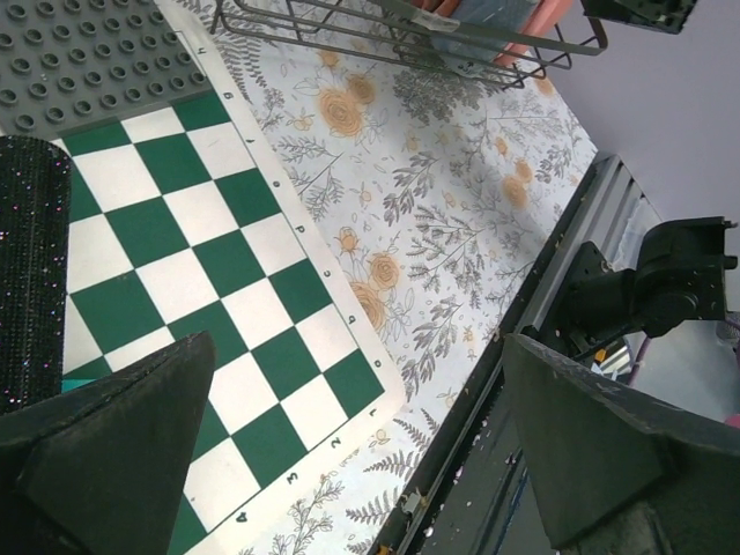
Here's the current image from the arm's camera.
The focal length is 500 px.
Input: Compared with the right side of the image, does the left side show more or less of the chessboard at (x=201, y=254)?
Output: more
Input: Measured horizontally, which side edge of the photo is a shorter distance from the black glittery cylinder at (x=10, y=363): left or right?
Output: left
